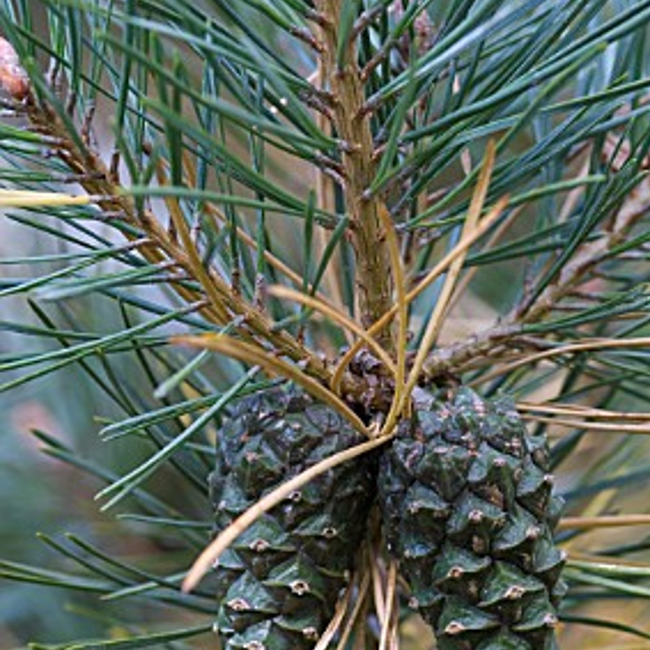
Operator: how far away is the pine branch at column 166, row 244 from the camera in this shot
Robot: 215 millimeters
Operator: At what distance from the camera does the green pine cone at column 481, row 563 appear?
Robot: 221 millimeters
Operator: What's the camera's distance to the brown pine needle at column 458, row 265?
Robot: 201 millimeters
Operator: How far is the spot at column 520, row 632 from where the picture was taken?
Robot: 223 millimeters
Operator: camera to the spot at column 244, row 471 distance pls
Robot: 223 millimeters
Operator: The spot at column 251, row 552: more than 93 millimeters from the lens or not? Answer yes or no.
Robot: Yes
